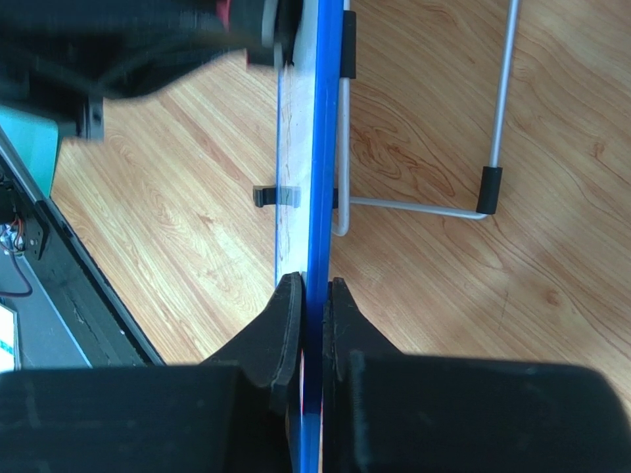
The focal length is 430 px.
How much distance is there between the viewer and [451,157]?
0.259 metres

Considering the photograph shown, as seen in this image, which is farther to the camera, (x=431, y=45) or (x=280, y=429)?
(x=431, y=45)

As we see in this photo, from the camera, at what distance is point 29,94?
0.536ft

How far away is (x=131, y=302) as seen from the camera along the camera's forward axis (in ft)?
1.718

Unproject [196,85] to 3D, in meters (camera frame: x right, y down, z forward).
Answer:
(-0.106, -0.136, 0.377)

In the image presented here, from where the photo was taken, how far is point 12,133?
628mm

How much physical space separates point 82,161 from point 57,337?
1.049 ft

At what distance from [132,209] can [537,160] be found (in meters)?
0.413

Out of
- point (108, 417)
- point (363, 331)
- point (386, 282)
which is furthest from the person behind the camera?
point (386, 282)

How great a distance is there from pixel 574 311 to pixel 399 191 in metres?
0.124

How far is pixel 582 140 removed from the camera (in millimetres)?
218

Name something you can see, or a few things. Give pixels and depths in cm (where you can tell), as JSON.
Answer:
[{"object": "whiteboard", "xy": [323, 148], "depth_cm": 10.7}, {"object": "wire stand", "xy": [411, 209]}]

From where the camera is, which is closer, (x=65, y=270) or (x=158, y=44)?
(x=158, y=44)

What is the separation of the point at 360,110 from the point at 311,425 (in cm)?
22.2

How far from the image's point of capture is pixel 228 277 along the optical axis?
0.404 metres

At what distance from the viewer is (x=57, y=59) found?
0.535 ft

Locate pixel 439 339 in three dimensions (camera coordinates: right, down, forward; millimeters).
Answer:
(84, 70, 288)

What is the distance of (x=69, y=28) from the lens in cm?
15.2
